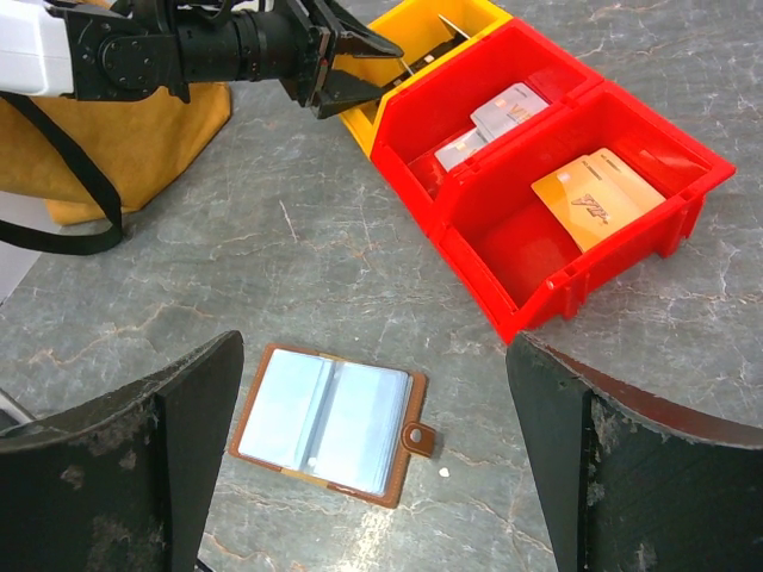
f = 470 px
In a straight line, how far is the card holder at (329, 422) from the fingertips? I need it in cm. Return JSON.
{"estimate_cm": 25.5}
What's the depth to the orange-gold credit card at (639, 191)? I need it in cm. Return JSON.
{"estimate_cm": 36.3}
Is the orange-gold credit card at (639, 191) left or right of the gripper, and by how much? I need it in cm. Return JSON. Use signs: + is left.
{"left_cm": -20.8}
